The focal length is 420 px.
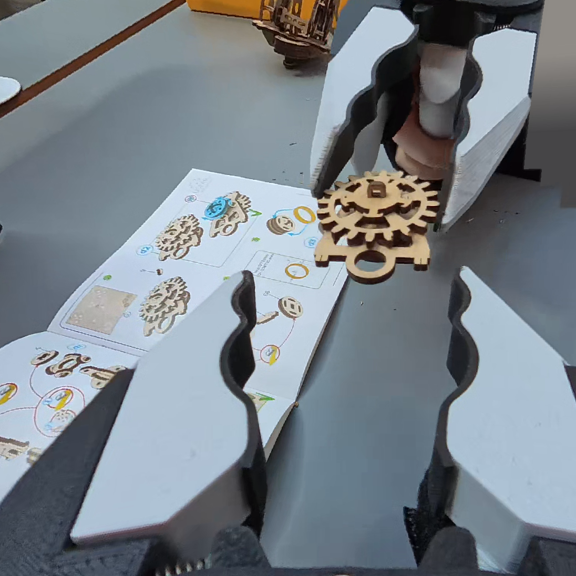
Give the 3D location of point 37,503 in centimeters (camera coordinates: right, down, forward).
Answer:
(-3.8, 3.3, 7.1)

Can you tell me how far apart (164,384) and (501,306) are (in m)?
0.082

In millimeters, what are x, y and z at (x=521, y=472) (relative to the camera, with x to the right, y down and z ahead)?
(38, 30, 62)

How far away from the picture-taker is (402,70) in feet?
0.611

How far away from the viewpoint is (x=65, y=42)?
521 millimetres

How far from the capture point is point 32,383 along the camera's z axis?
0.207 m

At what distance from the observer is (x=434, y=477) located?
0.071m

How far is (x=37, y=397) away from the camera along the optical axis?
0.201 metres

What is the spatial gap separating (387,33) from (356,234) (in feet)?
0.342

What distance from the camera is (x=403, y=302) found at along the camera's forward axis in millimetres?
229

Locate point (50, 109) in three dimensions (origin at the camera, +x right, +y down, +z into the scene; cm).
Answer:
(-20.1, -15.6, 41.9)

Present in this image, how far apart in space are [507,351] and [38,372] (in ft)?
0.668

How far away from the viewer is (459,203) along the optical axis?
141 mm

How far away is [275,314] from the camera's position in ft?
0.757

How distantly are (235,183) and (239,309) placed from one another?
0.216m

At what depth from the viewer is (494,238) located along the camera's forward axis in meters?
0.253
